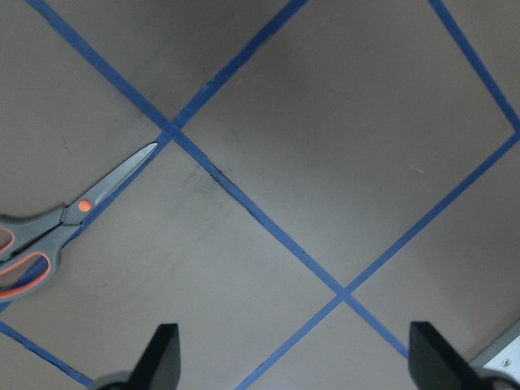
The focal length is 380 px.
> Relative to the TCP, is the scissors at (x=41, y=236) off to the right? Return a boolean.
False
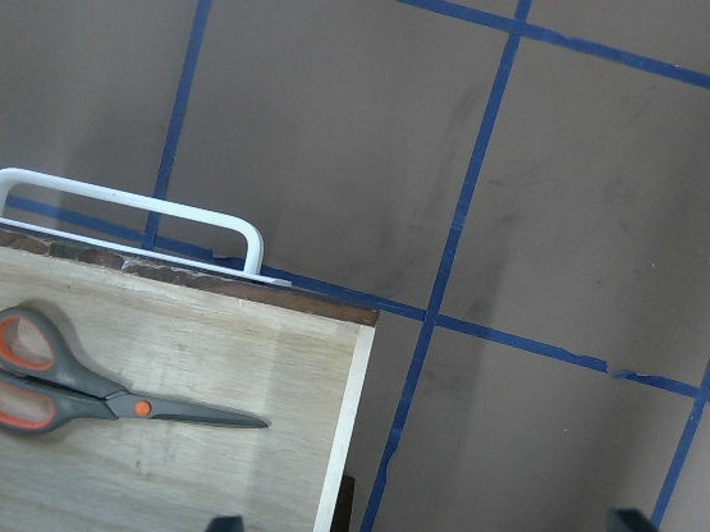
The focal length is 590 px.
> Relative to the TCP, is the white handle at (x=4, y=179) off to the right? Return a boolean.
False
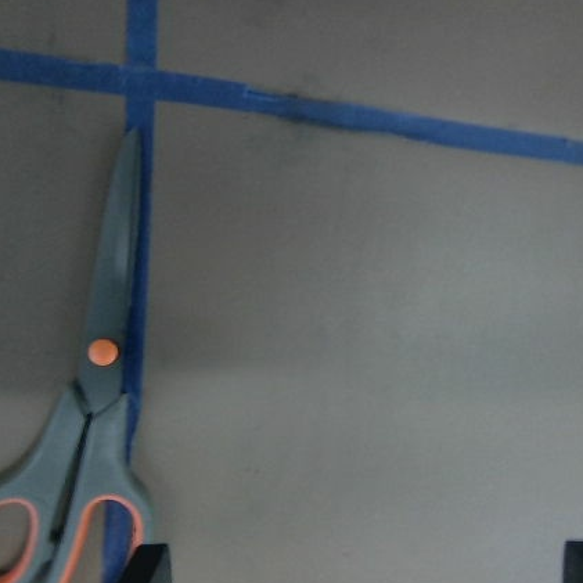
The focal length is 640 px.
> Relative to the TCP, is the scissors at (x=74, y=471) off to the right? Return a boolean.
False
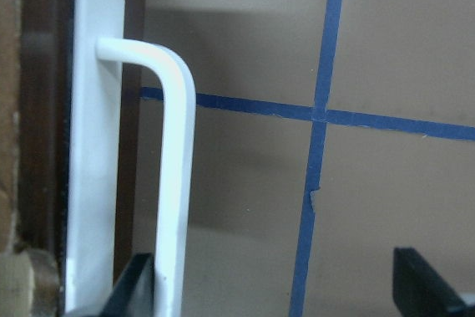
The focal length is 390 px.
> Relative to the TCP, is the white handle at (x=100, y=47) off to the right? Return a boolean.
False
